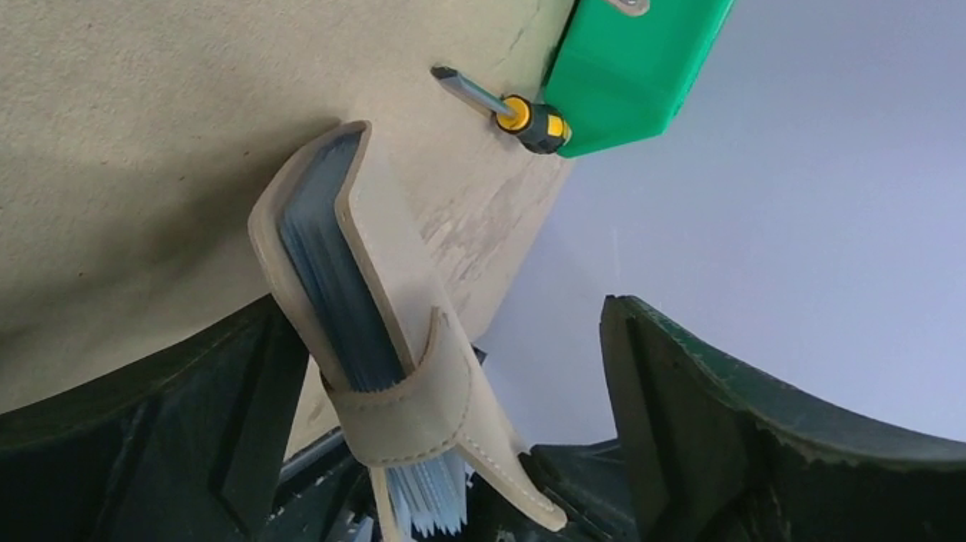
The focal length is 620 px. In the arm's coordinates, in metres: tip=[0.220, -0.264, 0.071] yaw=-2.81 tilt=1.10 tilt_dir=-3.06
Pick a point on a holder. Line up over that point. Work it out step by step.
Holder: at (364, 249)
Spot straight below the gripper: (420, 287)
Offset right in the image ≈ -0.007 m
Offset up in the image ≈ 0.027 m
Image right, in the arm's axes = (cos(yaw), sin(yaw)) = (cos(-2.81), sin(-2.81)) = (-0.946, -0.326)
Image up, in the arm's axes = (-sin(yaw), cos(yaw)) = (0.326, -0.946)
Move = offset right · image right + offset up · image up = -0.007 · (-0.946, -0.326) + 0.027 · (0.326, -0.946) = (0.015, -0.023) m
Goal = tip + move = (0.220, -0.264) + (0.015, -0.023) = (0.235, -0.287) m
Length of the move = √(0.015² + (-0.023)²) = 0.027 m
Lined up to begin with (within 0.02 m)? 0.027 ≥ 0.02, so no
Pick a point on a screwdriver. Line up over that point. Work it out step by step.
Screwdriver: at (503, 106)
Spot straight below the gripper: (420, 287)
Offset right in the image ≈ 0.133 m
Offset up in the image ≈ -0.103 m, after correcting for the viewing angle (in raw pixels, the point is above the landing spot)
Image right, in the arm's axes = (cos(yaw), sin(yaw)) = (cos(-2.81), sin(-2.81)) = (-0.946, -0.326)
Image up, in the arm's axes = (-sin(yaw), cos(yaw)) = (0.326, -0.946)
Move = offset right · image right + offset up · image up = 0.133 · (-0.946, -0.326) + (-0.103) · (0.326, -0.946) = (-0.159, 0.054) m
Goal = tip + move = (0.220, -0.264) + (-0.159, 0.054) = (0.061, -0.210) m
Length of the move = √((-0.159)² + 0.054²) = 0.168 m
Lined up to begin with (within 0.02 m)? 0.168 ≥ 0.02, so no
